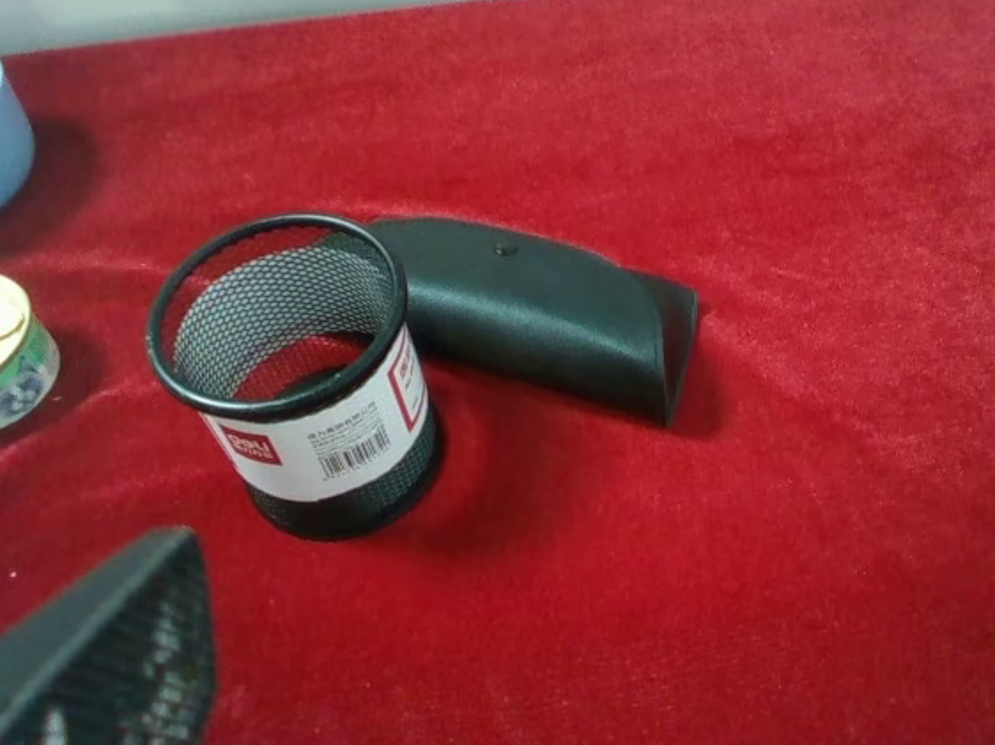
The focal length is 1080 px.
| left or right the tin can @ (29, 354) | Left |
| the tin can @ (29, 354) depth | 46 cm |
